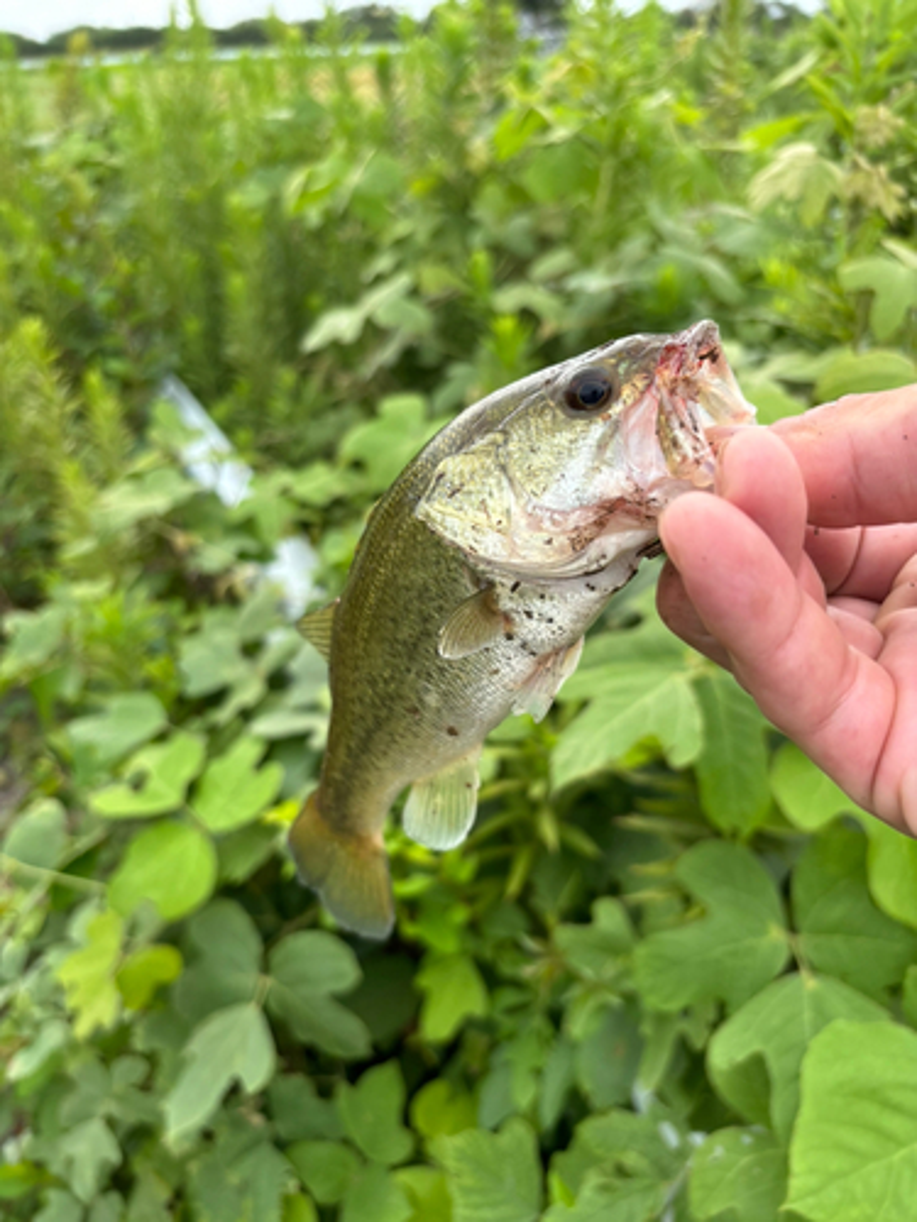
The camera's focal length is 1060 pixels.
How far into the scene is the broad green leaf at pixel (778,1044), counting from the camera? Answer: 415 mm
